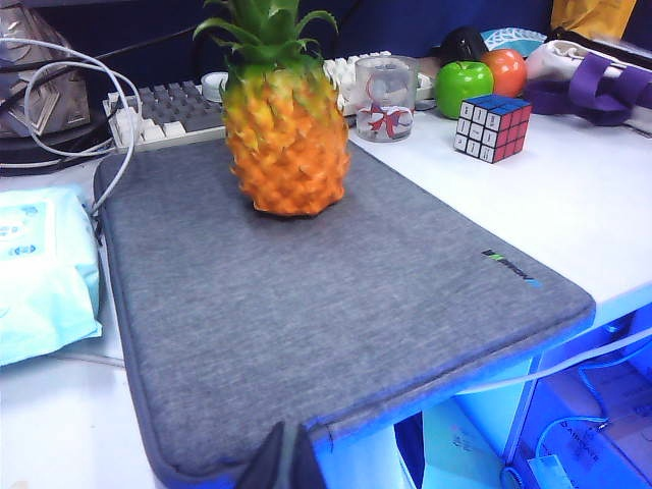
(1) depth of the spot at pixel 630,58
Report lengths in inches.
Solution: Roughly 26 inches.
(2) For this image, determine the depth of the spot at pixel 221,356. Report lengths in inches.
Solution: 10 inches from the camera.
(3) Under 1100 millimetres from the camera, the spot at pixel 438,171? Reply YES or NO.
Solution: YES.
